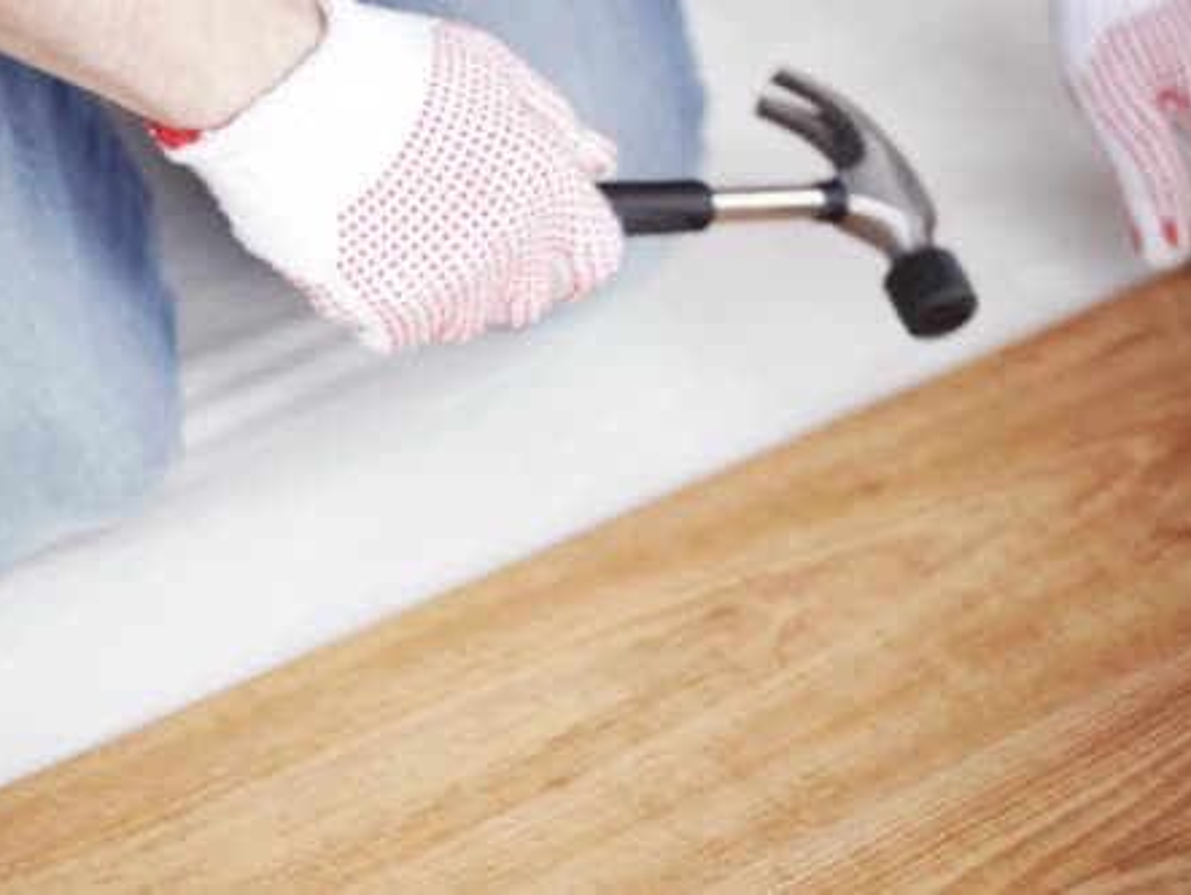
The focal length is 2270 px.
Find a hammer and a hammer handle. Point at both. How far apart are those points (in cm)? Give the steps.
Hammer: pixel (836, 200), depth: about 97.3 cm
Hammer handle: pixel (718, 206), depth: about 94.7 cm
Gap across the image: about 5.4 cm
Depth gap = 97.3 - 94.7 = 2.6 cm
Distance = sqrt(gap across the image^2 + depth gap^2) = sqrt(5.4^2 + 2.6^2) = 6.0 cm
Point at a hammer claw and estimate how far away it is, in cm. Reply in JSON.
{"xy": [831, 117], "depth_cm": 100.6}
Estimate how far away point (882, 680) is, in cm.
93.0
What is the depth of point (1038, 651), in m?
0.94
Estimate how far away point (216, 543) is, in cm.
95.0
